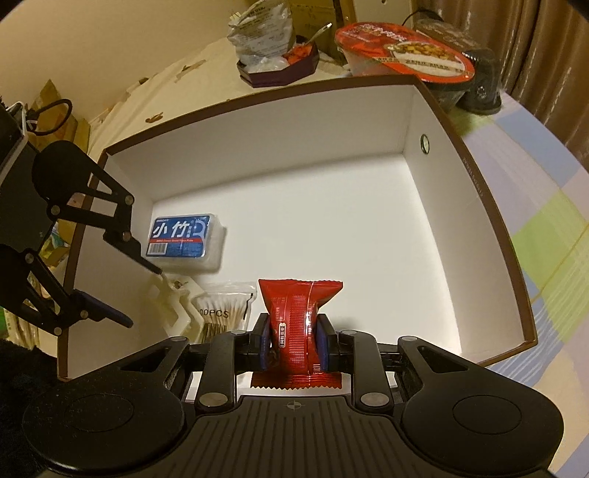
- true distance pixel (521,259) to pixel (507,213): 0.056 m
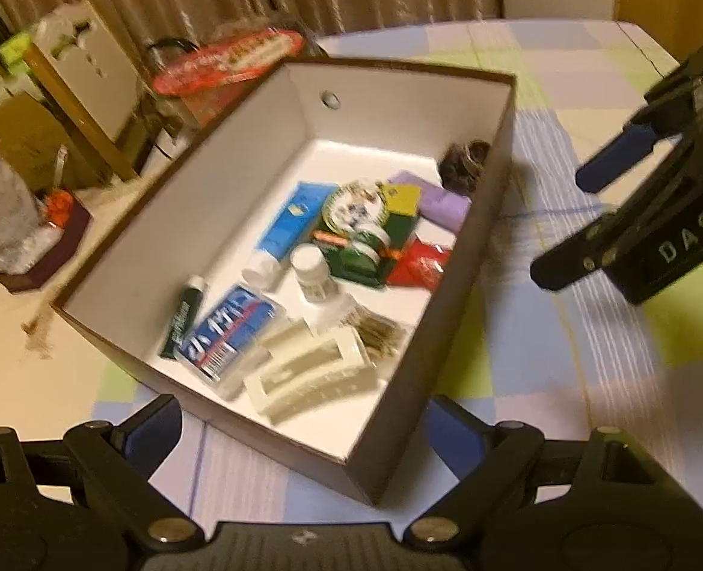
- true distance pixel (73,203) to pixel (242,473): 0.923 m
